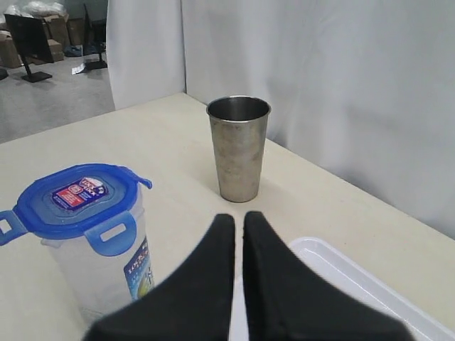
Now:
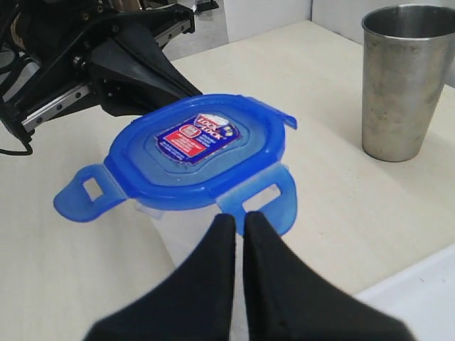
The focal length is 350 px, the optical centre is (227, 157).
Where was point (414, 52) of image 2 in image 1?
[238, 129]
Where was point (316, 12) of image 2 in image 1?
[189, 87]
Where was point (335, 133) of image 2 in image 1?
[201, 184]
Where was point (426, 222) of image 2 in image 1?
hidden
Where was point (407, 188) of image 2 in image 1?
hidden
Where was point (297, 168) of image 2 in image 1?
[172, 212]
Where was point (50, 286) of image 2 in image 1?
out of view
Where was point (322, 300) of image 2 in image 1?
on the gripper
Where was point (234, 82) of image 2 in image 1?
[121, 145]
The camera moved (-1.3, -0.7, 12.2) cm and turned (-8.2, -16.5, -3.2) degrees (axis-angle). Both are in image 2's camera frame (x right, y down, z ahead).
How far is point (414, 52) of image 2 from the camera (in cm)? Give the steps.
Same point in image 1: (238, 129)
Lens distortion: small
Without the rotation = (238, 129) rotated by (8.2, 16.5, 3.2) degrees = (348, 78)
Shift in x = 348 - 414 = -66 px
Pixels from centre = 348 - 227 = 121 px
Depth = (focal length * move right - pixels from centre * move ahead) / shift = (350 * (-1.3) - 121 * 12.2) / (-66) = (-455 - 1476.2) / (-66) = -1931.2 / (-66) = 29.3 cm
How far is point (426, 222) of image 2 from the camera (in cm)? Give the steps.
Same point in image 1: hidden, so can't triangulate
Depth ~ 32.6 cm
